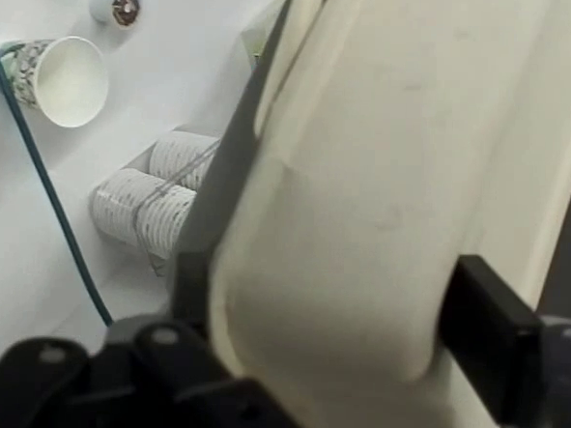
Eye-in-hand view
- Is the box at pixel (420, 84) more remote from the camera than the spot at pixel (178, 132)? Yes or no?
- no
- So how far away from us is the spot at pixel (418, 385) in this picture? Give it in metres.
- 0.153 metres
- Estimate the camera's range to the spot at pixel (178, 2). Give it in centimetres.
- 90.8 centimetres
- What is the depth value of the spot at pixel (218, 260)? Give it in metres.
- 0.150 metres
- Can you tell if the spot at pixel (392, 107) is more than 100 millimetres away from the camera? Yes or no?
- yes
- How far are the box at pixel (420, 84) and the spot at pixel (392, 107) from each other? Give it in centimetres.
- 0.8 centimetres
